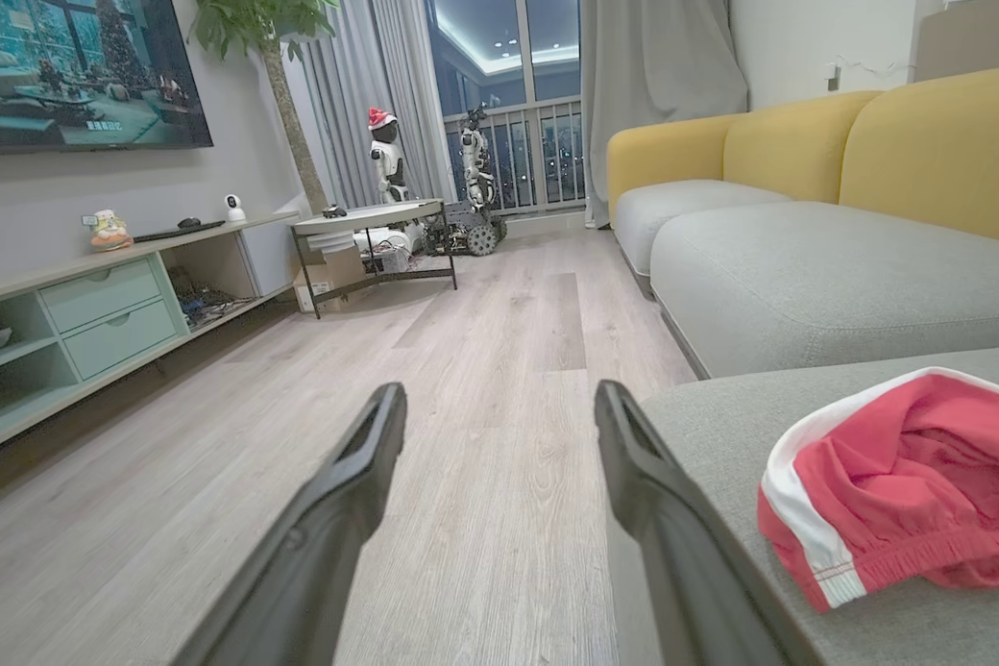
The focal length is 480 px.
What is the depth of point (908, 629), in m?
0.239
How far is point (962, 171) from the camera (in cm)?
102.3
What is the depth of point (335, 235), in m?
2.385
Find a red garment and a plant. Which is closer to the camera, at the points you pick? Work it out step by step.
Red garment: at (939, 477), depth ≈ 25.5 cm
Plant: at (255, 6), depth ≈ 251.5 cm
Comparison: 25.5 < 251.5
Closer: red garment
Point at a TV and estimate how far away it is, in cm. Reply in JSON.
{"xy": [42, 61], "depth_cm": 156.5}
